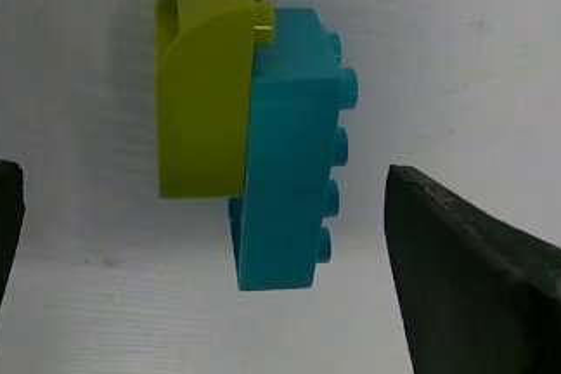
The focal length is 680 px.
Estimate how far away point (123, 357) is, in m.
0.232
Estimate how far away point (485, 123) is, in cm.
18.7
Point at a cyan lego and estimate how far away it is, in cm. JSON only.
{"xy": [303, 87], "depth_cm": 13.8}
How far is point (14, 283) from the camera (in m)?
0.207
